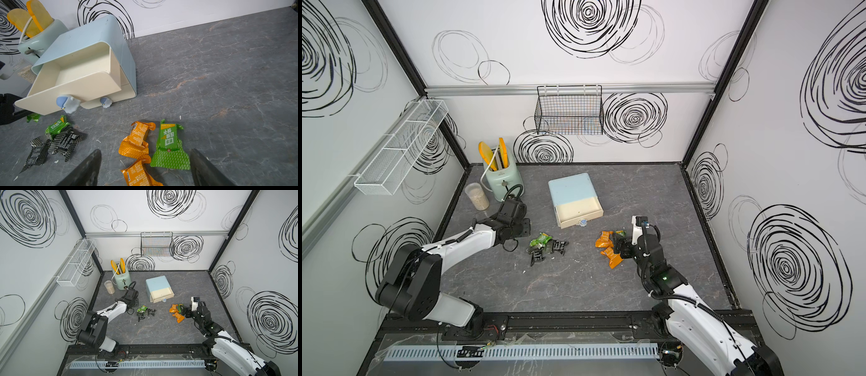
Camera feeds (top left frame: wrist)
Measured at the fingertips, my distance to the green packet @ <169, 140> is 11.9 cm.
